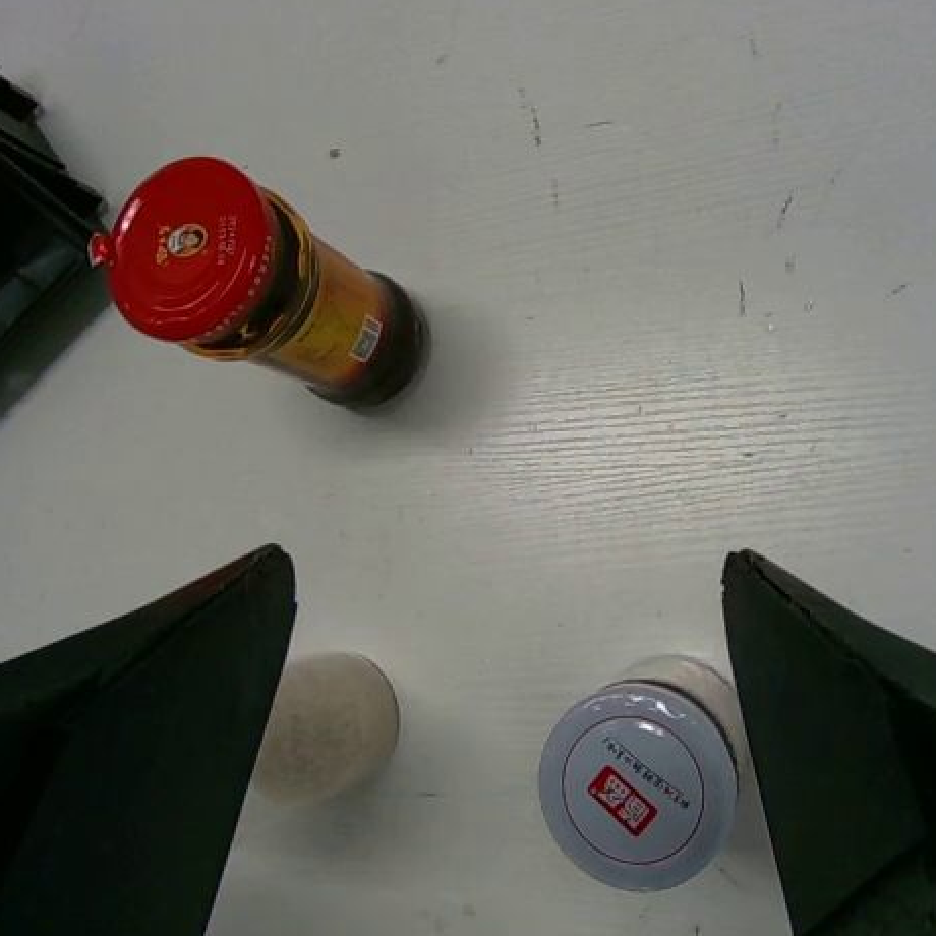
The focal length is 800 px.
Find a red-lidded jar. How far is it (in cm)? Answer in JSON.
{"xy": [218, 271], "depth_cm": 26.4}
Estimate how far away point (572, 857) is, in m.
0.25
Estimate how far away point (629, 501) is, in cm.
35.2
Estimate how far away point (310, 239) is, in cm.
29.7
